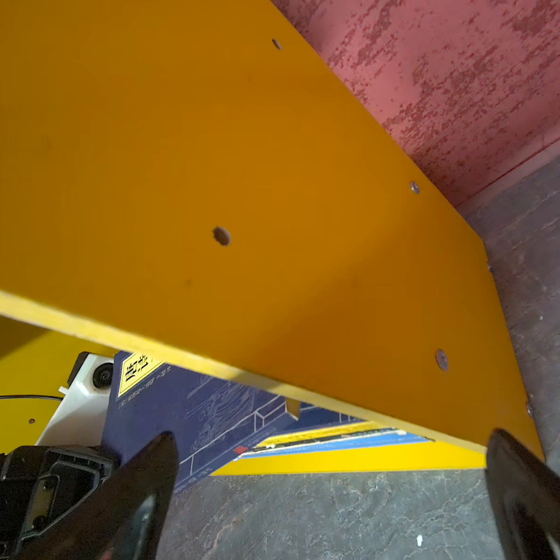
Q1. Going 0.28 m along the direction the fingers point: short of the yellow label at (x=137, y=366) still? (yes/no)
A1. No

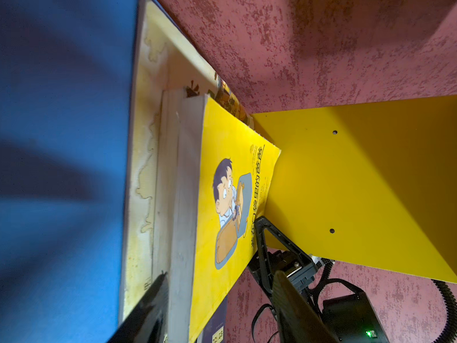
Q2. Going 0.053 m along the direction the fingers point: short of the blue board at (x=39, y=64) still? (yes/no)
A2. No

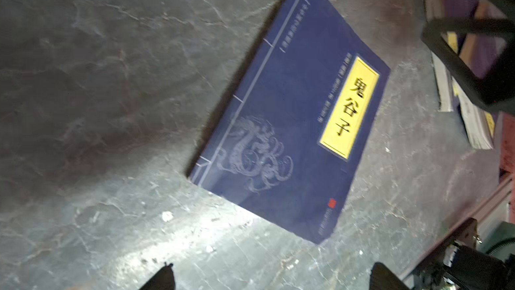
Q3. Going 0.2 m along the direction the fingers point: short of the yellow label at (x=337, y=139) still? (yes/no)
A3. No

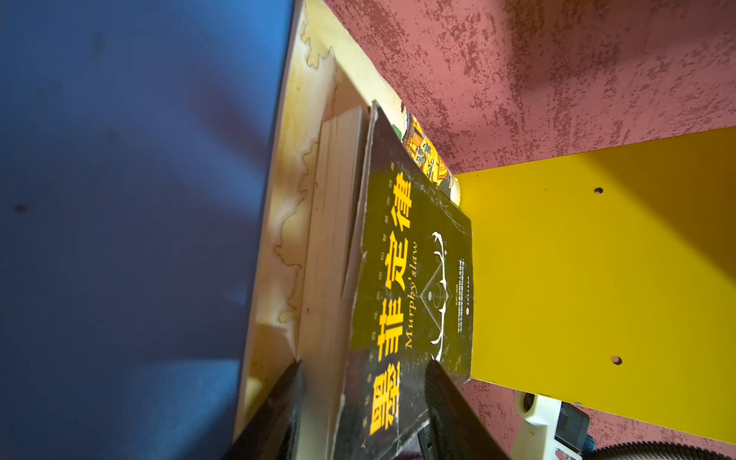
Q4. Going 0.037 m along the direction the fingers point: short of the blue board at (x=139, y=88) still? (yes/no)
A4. No

